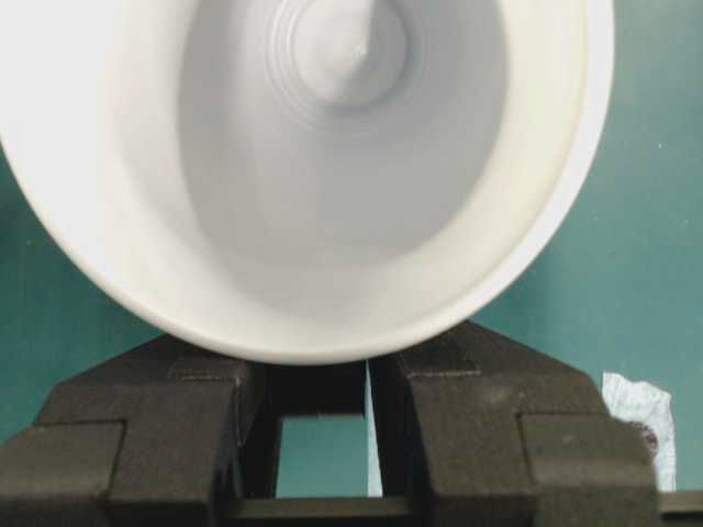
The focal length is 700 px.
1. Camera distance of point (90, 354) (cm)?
Around 17.5 centimetres.
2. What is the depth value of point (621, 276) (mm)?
About 175 millimetres from the camera.
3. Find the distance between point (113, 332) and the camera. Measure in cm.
Somewhere near 17.6 centimetres.
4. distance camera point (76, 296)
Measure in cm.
It's 17.7 centimetres away.
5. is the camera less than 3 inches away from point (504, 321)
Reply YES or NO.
NO
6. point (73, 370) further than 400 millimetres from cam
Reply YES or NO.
NO
